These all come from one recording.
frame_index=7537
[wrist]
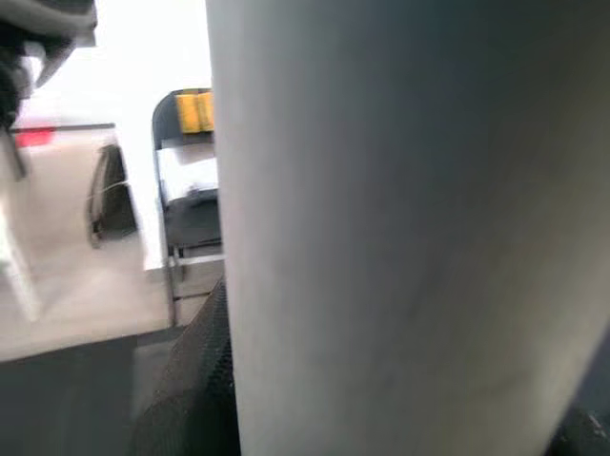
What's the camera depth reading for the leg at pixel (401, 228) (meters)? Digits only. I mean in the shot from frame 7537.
0.048

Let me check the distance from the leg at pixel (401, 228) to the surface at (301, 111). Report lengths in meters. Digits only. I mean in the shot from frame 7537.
0.019

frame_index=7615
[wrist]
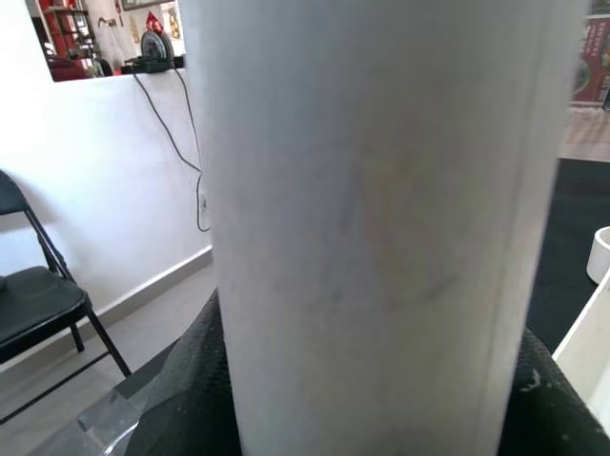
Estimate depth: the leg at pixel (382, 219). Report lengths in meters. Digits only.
0.048

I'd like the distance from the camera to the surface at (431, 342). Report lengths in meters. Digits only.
0.054

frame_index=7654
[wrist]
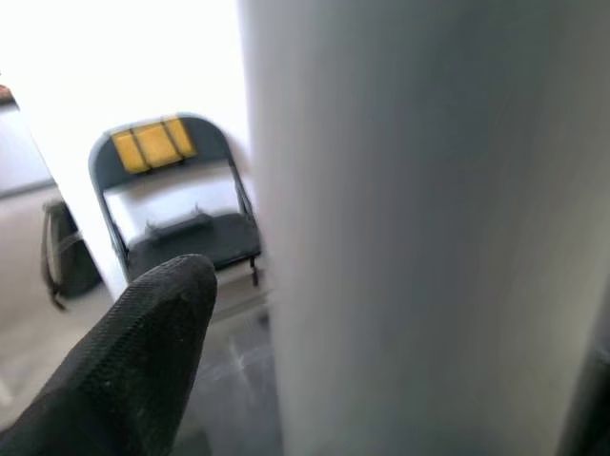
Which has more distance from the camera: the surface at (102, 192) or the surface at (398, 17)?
surface at (102, 192)

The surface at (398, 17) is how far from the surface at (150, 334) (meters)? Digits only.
0.077

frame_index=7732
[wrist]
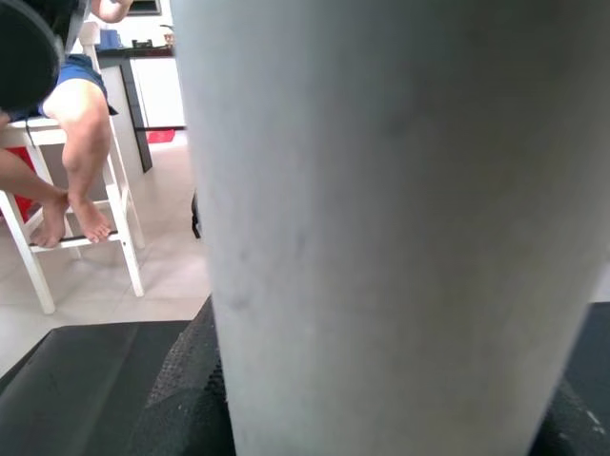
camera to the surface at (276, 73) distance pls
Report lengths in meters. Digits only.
0.044

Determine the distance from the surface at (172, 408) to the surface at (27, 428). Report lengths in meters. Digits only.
0.235

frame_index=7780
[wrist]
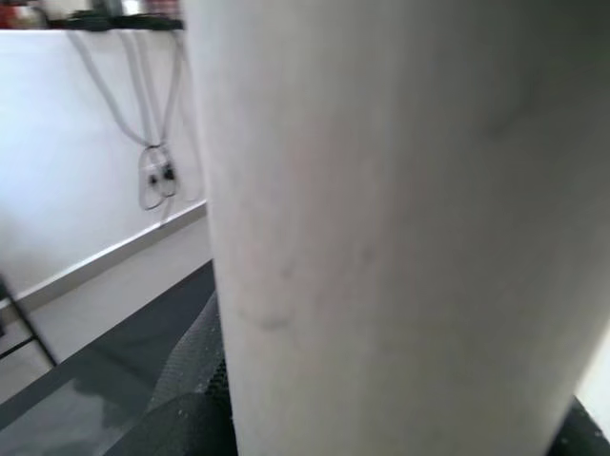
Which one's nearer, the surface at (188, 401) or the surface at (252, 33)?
surface at (252, 33)

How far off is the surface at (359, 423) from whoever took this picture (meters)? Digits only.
0.061

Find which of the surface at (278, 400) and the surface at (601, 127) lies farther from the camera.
surface at (278, 400)

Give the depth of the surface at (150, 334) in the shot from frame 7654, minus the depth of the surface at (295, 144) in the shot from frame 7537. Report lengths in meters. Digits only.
0.020

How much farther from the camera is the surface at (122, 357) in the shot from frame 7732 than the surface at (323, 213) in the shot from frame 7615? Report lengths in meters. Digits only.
0.222

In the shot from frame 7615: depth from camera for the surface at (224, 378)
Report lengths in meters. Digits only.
0.067

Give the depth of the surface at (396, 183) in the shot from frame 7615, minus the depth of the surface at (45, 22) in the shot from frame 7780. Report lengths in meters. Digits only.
-1.011

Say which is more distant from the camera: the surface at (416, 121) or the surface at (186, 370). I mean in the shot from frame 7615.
surface at (186, 370)

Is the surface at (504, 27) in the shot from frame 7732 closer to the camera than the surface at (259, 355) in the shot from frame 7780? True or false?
True.

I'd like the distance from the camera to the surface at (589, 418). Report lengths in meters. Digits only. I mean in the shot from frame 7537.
0.068

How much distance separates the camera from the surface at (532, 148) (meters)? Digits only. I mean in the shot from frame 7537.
0.044

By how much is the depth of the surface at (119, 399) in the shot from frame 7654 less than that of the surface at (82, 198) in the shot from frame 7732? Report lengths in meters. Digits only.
1.101

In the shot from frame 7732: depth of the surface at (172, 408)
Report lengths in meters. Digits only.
0.062

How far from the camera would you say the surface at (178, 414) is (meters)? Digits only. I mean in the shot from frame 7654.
0.074

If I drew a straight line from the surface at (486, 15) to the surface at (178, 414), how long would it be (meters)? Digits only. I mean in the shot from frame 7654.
0.095

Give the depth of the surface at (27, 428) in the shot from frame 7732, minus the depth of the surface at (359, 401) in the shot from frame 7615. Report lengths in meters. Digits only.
0.168

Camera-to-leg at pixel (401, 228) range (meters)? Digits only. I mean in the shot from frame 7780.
0.047

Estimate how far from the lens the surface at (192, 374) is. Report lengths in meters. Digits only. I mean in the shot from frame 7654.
0.078

